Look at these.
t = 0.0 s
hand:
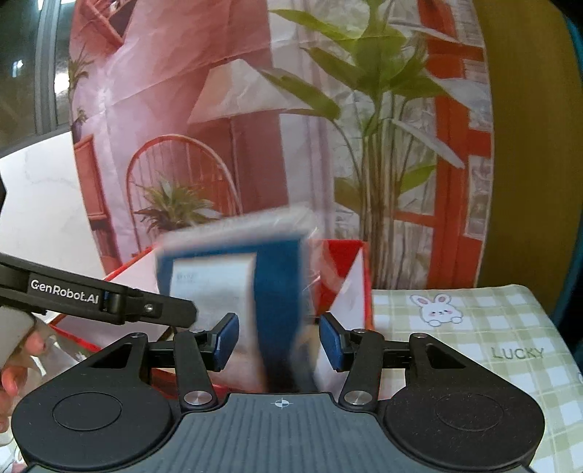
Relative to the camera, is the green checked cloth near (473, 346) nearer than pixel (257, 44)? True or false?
true
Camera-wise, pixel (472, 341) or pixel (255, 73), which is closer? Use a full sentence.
Looking at pixel (472, 341) and pixel (255, 73), what sits nearer the lens is pixel (472, 341).
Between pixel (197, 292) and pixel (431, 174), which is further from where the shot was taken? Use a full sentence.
Of the two, pixel (431, 174) and pixel (197, 292), the farther is pixel (431, 174).
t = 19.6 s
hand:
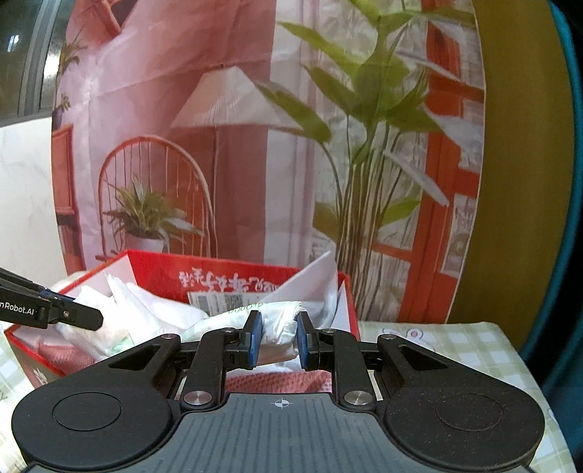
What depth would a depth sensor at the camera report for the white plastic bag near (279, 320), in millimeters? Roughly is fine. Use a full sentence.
Looking through the camera, the white plastic bag near (279, 320) is about 130 mm away.
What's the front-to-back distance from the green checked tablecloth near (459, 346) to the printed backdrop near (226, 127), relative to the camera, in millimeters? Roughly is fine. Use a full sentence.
The offset in depth of the printed backdrop near (226, 127) relative to the green checked tablecloth near (459, 346) is 126 mm.
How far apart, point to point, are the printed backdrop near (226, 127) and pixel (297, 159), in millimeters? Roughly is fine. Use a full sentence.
The printed backdrop near (226, 127) and pixel (297, 159) sit about 155 mm from each other.
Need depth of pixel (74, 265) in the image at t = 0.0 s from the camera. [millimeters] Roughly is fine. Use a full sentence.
Pixel (74, 265) in the image at t = 0.0 s sits 973 mm from the camera.
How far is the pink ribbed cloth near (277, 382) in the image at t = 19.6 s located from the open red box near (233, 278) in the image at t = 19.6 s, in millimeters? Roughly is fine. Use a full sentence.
The straight-line distance between the pink ribbed cloth near (277, 382) in the image at t = 19.6 s and the open red box near (233, 278) in the image at t = 19.6 s is 171 mm.
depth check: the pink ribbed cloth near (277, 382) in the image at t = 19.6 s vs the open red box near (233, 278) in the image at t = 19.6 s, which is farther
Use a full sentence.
In terms of distance to the camera, between the pink ribbed cloth near (277, 382) in the image at t = 19.6 s and the open red box near (233, 278) in the image at t = 19.6 s the larger belongs to the open red box.
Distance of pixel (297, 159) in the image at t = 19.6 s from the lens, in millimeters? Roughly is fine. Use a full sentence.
Looking through the camera, pixel (297, 159) in the image at t = 19.6 s is about 460 mm away.
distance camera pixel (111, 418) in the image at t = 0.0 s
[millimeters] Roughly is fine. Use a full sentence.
The z-distance from the camera to pixel (111, 418) in the image at t = 0.0 s is 43 mm.
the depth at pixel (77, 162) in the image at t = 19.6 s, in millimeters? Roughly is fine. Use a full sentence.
The depth of pixel (77, 162) in the image at t = 19.6 s is 641 mm.
